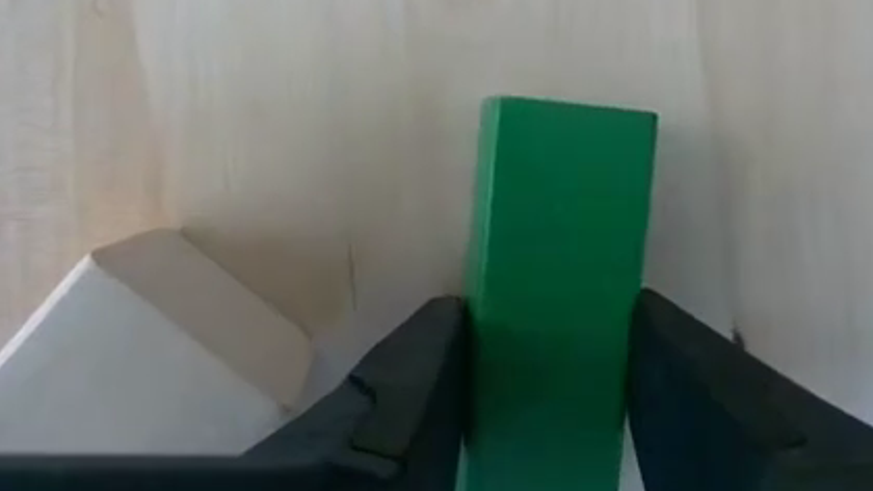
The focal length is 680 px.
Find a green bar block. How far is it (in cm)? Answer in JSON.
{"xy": [564, 184], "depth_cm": 9.3}
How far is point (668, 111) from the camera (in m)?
0.103
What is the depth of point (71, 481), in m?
0.035
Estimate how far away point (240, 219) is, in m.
0.097
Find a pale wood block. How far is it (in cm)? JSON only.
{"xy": [129, 390], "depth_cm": 7.9}
